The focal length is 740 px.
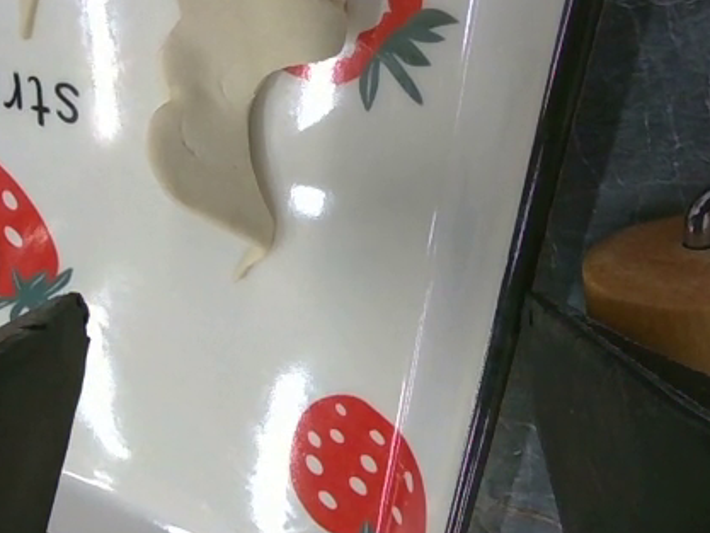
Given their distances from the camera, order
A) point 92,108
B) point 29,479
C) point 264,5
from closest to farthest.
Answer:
point 29,479 < point 264,5 < point 92,108

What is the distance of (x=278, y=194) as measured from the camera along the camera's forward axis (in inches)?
6.99

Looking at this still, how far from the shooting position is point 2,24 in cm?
18.6

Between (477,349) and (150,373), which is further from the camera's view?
(150,373)

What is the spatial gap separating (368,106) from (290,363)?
0.249ft

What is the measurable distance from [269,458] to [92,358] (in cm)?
6.5

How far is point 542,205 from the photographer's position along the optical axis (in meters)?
0.14

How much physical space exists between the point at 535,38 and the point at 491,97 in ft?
0.06

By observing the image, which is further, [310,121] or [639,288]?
[310,121]

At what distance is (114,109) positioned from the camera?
185mm

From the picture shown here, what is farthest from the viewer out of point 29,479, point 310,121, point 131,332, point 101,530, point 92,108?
point 101,530

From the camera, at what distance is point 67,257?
0.704 feet

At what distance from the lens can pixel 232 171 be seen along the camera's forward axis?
172 millimetres

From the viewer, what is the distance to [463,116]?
0.501 feet

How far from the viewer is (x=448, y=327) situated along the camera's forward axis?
0.17 metres

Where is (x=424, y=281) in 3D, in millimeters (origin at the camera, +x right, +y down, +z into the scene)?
(16, 3, 174)

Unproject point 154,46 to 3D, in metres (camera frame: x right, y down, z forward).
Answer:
(-0.049, -0.053, 0.172)

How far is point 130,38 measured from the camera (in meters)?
0.17

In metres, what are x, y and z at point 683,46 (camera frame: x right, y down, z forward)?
(0.061, -0.041, 0.138)

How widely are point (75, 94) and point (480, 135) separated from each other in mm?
107

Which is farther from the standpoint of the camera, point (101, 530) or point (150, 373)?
point (101, 530)

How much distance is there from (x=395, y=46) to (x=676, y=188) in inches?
2.48
